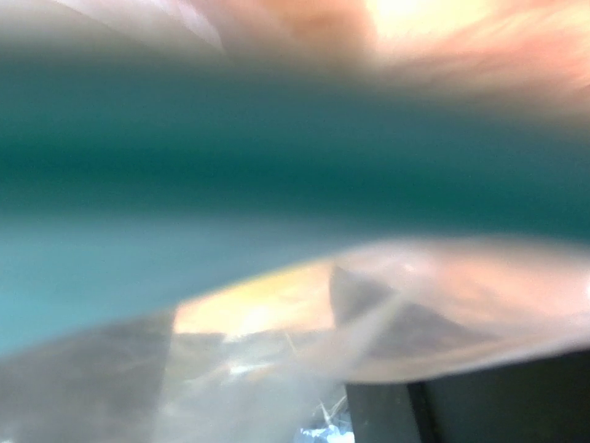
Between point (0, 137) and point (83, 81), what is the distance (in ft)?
0.167

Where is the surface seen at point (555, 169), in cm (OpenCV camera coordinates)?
(12.8, -2.6, 20.9)

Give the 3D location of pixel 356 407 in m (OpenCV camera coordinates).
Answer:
(0.017, 0.053, 0.114)

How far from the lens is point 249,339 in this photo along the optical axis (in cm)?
27.5

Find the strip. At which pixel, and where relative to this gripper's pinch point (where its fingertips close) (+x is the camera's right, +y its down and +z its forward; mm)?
(142,184), offset (-63, -36, 50)

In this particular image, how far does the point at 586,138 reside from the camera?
0.659ft

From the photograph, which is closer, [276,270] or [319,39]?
[319,39]

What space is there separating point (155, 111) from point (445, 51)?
13.1 centimetres

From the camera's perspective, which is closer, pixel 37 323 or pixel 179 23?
pixel 179 23

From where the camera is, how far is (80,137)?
0.181 metres

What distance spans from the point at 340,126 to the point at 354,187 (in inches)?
1.36

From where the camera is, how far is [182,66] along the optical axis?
171 mm

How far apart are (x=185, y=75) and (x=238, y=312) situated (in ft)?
0.501

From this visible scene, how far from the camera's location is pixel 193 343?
0.276 m

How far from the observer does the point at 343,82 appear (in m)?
0.180

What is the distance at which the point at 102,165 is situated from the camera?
0.190 meters

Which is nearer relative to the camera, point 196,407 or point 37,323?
point 37,323

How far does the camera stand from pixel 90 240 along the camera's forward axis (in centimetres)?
21.3
